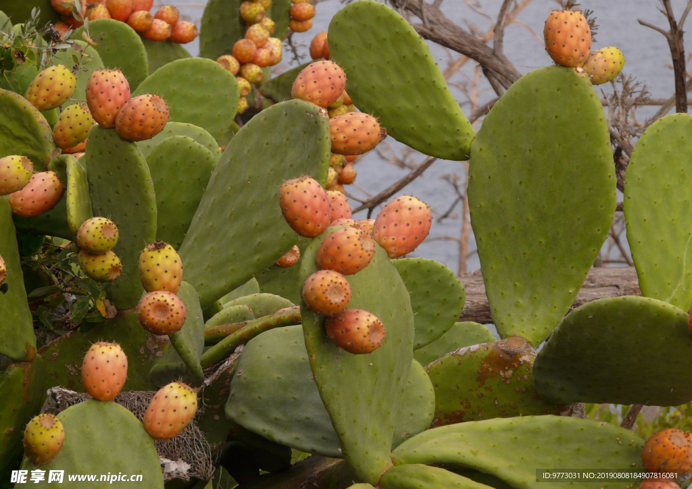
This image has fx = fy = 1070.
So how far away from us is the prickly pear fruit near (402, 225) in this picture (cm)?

Around 121.5cm.

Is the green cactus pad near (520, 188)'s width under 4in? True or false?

False.

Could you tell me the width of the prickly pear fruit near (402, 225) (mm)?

Around 59mm.

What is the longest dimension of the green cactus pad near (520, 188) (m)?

Around 0.359m.

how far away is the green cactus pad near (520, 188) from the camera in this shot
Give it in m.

Around 1.401m.

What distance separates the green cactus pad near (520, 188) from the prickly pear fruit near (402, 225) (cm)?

Around 25.4cm.

